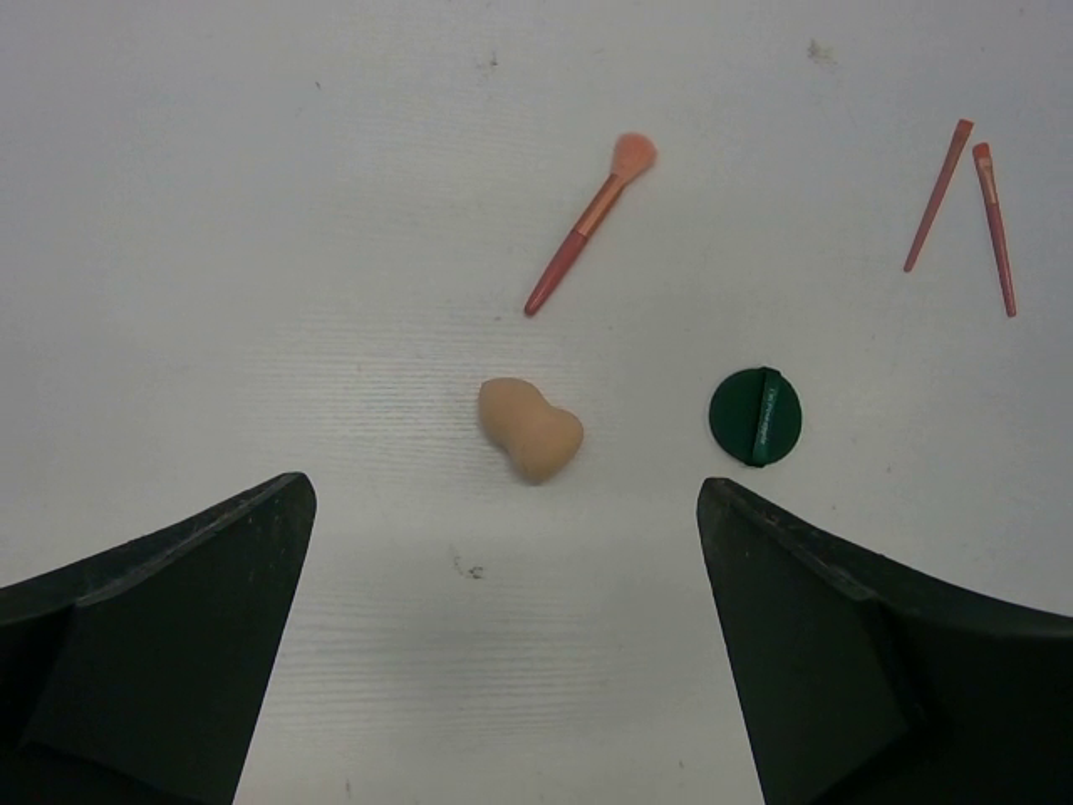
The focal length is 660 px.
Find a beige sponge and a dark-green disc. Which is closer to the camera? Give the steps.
Beige sponge: pixel (530, 430), depth ≈ 30.6 cm
Dark-green disc: pixel (756, 416), depth ≈ 34.5 cm
Comparison: 30.6 < 34.5
Answer: beige sponge
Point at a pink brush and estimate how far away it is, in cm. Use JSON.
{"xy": [587, 223], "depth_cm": 34.5}
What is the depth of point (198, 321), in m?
0.325
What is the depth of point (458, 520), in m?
0.329
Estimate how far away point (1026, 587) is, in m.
0.358
